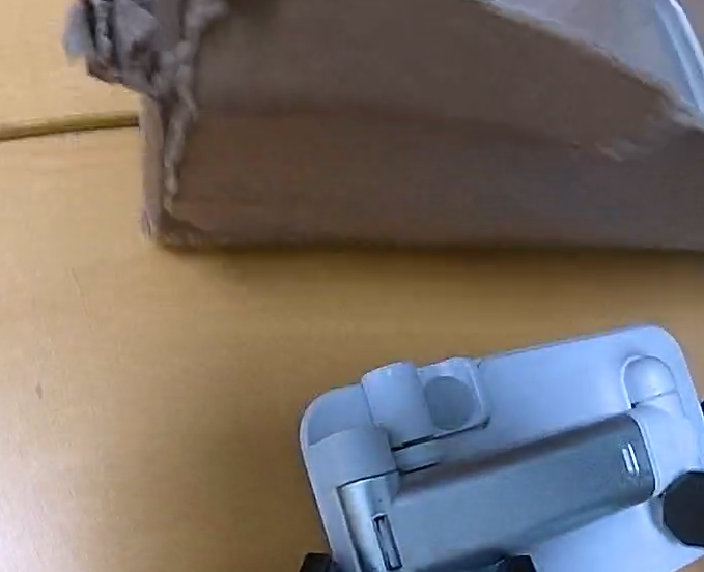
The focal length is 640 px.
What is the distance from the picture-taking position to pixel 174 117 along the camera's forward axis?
76 mm

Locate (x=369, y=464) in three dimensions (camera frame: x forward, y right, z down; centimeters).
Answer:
(11.0, 0.3, 3.2)

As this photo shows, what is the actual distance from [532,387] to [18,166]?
0.403 feet

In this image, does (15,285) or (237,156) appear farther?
(15,285)

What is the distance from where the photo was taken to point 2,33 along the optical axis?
13.5 cm

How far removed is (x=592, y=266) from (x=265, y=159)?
0.112 m

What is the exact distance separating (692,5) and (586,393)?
0.686 feet

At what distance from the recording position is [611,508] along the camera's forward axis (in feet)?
0.377

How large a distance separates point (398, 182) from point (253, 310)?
47mm

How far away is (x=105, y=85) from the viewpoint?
5.47 inches

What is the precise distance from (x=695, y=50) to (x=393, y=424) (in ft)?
0.624

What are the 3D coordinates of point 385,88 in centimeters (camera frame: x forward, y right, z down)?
(7.2, 0.3, -2.3)

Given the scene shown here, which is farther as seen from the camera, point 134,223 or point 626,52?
point 626,52

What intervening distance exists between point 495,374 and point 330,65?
80 millimetres

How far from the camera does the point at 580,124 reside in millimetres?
80

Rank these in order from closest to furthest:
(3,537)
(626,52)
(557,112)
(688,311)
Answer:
1. (557,112)
2. (3,537)
3. (688,311)
4. (626,52)

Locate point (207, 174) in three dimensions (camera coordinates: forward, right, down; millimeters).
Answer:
(92, -21, -17)

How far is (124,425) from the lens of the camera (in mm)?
117

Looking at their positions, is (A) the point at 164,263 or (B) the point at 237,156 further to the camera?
(A) the point at 164,263

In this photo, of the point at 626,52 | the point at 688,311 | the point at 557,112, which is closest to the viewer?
the point at 557,112

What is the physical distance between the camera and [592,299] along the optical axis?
16.4 cm

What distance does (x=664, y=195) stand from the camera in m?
0.108

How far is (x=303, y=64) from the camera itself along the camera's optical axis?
68 millimetres
